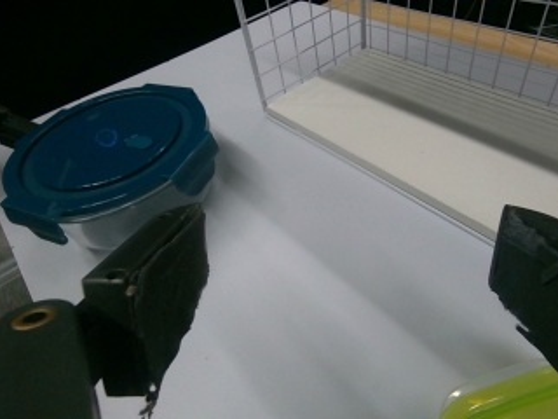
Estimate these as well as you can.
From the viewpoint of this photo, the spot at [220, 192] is 332 mm away.
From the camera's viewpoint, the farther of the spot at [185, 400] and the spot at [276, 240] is the spot at [276, 240].
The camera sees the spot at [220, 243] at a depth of 293 mm.
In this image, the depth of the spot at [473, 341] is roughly 206 mm.
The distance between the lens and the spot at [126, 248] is 73 mm.
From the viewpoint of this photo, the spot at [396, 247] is 260 mm away.
